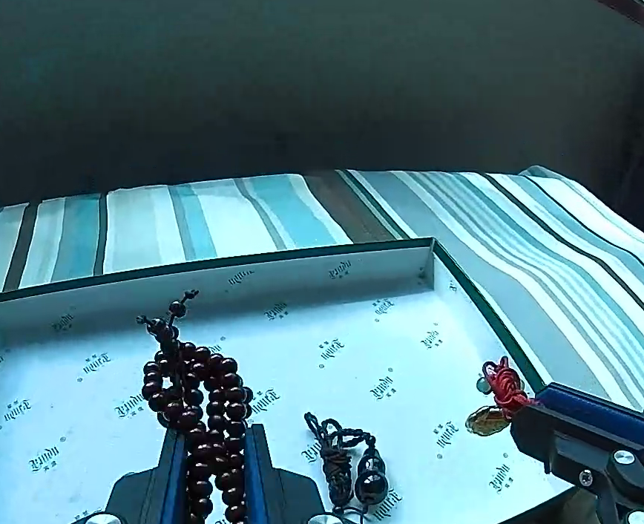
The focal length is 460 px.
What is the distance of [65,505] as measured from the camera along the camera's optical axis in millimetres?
179

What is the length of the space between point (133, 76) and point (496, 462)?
0.659 metres

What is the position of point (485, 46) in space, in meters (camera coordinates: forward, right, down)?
(0.790, 0.339, -0.424)

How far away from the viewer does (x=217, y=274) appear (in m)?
0.304

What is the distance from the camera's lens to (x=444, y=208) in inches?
20.18

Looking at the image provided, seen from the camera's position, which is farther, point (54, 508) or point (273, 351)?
point (273, 351)

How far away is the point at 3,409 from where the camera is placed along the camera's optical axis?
0.216m

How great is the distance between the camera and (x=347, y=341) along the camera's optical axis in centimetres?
30.1

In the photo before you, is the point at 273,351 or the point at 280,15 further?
the point at 280,15

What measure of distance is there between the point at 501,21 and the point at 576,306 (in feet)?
2.162

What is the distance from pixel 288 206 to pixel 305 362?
21.6cm

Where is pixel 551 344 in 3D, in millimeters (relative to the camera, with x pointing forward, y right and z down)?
(327, 186, 56)

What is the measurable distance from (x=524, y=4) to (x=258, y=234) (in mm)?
790

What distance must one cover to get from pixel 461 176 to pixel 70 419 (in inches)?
21.35

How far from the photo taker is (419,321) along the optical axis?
0.326 metres

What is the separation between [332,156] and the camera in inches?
32.25

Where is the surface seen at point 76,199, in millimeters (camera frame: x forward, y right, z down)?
(451, -266, -77)

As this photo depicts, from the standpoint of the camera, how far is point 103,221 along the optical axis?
41.6 cm

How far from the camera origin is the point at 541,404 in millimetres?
148

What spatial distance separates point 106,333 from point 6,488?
0.126 metres

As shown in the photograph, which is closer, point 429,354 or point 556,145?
point 429,354

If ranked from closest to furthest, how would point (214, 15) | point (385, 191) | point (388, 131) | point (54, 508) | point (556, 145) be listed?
point (54, 508)
point (385, 191)
point (214, 15)
point (388, 131)
point (556, 145)

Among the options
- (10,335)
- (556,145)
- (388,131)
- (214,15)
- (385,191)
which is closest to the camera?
(10,335)
